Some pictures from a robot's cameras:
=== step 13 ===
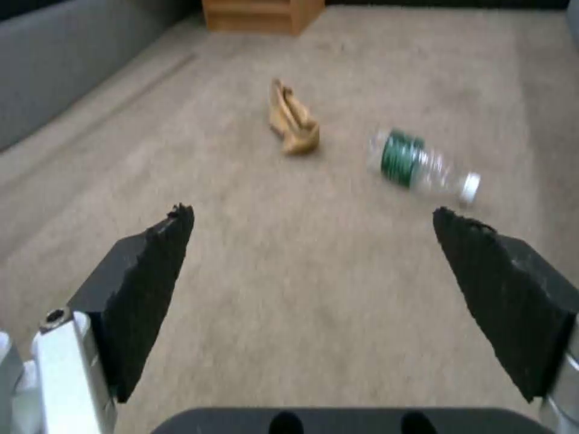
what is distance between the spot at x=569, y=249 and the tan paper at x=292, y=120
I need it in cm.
approximately 45.9 cm
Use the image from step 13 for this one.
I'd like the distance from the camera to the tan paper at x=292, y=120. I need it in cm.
approximately 59.2 cm
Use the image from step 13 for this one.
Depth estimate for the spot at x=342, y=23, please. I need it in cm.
approximately 109.0 cm
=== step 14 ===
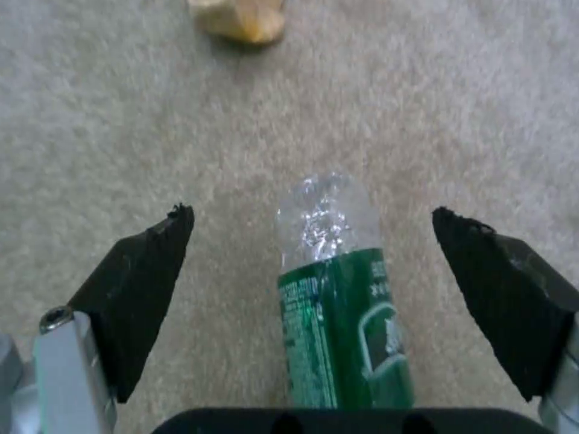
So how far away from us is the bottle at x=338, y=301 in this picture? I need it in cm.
approximately 11.7 cm
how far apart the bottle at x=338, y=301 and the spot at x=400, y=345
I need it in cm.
approximately 3.0 cm
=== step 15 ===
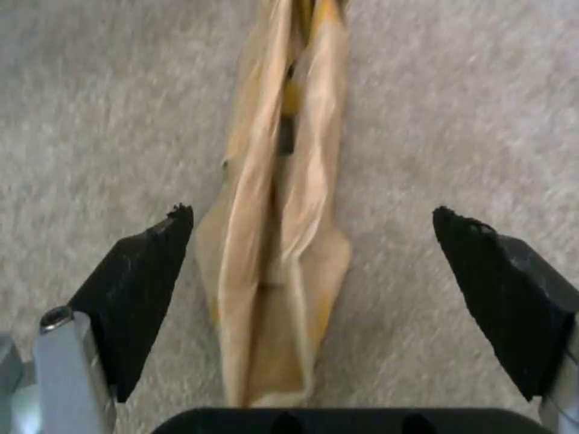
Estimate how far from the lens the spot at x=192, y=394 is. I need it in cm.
approximately 13.7 cm
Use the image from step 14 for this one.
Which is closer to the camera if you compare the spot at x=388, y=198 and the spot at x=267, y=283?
the spot at x=267, y=283
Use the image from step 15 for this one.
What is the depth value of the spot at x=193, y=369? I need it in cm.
approximately 14.0 cm
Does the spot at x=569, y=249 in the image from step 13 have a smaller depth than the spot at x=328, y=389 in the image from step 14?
no
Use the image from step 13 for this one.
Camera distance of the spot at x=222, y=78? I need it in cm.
approximately 87.4 cm
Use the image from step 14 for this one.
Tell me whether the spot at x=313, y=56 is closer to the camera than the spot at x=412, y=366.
no
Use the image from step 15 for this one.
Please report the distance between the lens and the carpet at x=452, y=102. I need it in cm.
approximately 20.1 cm
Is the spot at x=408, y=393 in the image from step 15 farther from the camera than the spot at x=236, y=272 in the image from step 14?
no
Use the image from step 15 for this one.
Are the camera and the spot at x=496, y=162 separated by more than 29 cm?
no
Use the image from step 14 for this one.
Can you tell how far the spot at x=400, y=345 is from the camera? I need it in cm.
approximately 12.1 cm
